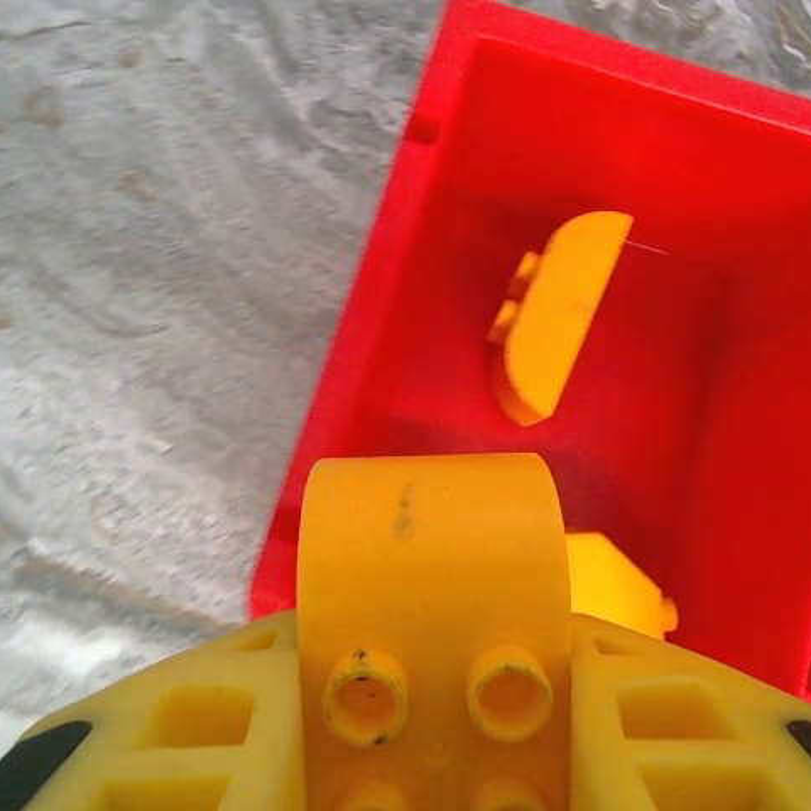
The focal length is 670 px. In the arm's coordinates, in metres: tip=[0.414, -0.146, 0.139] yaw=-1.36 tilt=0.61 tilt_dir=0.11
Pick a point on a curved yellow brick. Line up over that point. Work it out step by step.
Curved yellow brick: pixel (429, 575)
Going straight down, the gripper lands at: (432, 655)
Offset right in the picture ~ -0.001 m
Offset up in the picture ~ 0.014 m
Picture right, in the arm's axes = (cos(yaw), sin(yaw)) = (cos(-1.36), sin(-1.36)) = (0.209, -0.978)
Picture up, in the arm's axes = (-sin(yaw), cos(yaw)) = (0.978, 0.209)
Move = offset right * picture right + offset up * picture up = -0.001 * (0.209, -0.978) + 0.014 * (0.978, 0.209) = (0.013, 0.004) m
Goal = tip + move = (0.414, -0.146) + (0.013, 0.004) = (0.427, -0.142) m
Distance to move = sqrt(0.013**2 + 0.004**2) = 0.014 m
Already lined up (within 0.02 m)? 0.014 < 0.02, so yes
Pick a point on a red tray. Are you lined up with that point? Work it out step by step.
Red tray: pixel (365, 338)
Going straight down, the gripper lands at: (432, 655)
Offset right in the picture ~ -0.012 m
Offset up in the picture ~ 0.056 m
Picture right, in the arm's axes = (cos(yaw), sin(yaw)) = (cos(-1.36), sin(-1.36)) = (0.209, -0.978)
Picture up, in the arm's axes = (-sin(yaw), cos(yaw)) = (0.978, 0.209)
Move = offset right * picture right + offset up * picture up = -0.012 * (0.209, -0.978) + 0.056 * (0.978, 0.209) = (0.052, 0.023) m
Goal = tip + move = (0.414, -0.146) + (0.052, 0.023) = (0.466, -0.123) m
Distance to move = sqrt(0.052**2 + 0.023**2) = 0.057 m
Lined up (within 0.02 m)? 0.057 >= 0.02, so no
